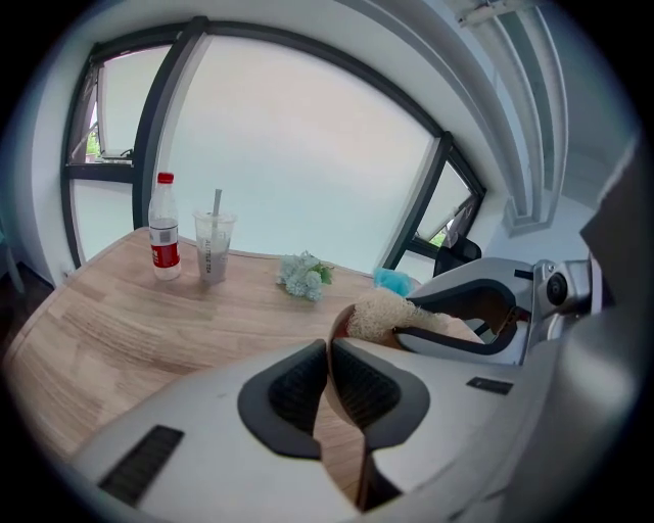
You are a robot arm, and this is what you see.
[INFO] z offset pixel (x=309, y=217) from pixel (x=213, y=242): 60 cm
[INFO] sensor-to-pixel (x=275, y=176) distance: 70 cm
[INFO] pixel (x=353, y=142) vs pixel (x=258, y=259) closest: pixel (x=258, y=259)
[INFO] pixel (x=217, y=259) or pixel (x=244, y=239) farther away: pixel (x=244, y=239)
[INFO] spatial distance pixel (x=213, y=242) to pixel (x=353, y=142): 85 cm
